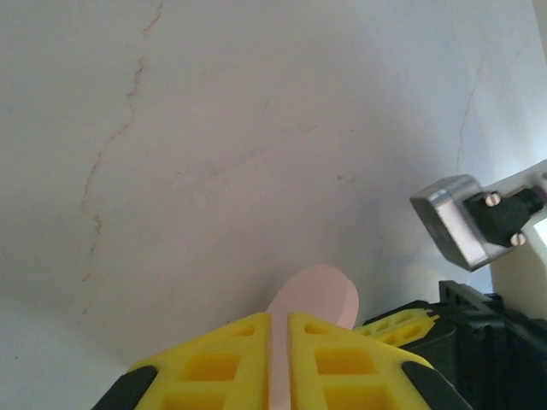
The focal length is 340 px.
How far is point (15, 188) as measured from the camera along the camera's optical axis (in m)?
0.11

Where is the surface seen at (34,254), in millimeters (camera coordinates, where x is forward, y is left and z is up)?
(111, 80, -17)

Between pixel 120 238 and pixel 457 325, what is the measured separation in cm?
14.7

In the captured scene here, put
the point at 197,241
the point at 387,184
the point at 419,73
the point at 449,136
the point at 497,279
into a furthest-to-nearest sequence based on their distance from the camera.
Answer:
the point at 449,136
the point at 419,73
the point at 387,184
the point at 497,279
the point at 197,241

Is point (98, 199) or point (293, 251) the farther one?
point (293, 251)

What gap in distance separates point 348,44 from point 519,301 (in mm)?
169

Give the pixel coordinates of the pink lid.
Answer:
(320, 295)

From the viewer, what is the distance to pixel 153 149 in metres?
0.14

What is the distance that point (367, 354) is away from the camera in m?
0.07

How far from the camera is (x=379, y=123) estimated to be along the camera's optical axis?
22.3 cm

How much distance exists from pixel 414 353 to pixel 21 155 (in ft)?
0.56

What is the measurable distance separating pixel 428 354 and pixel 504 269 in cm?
5.7

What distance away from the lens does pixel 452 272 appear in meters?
0.27

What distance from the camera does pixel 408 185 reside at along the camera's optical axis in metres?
0.24

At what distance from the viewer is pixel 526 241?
14.0 centimetres

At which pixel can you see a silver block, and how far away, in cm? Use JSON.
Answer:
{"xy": [456, 230], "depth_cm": 15.2}

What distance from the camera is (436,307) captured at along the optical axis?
175 millimetres

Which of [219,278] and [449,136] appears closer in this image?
[219,278]

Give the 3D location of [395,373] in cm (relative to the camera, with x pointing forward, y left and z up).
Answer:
(6.0, -2.2, -3.1)
